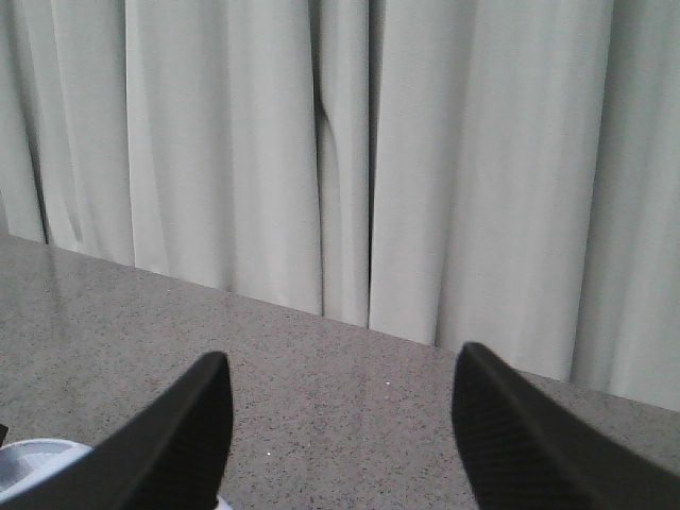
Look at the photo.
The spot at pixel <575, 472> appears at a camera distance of 2.6 in.
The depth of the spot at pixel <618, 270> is 23.4 in.
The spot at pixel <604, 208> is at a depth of 23.1 in.
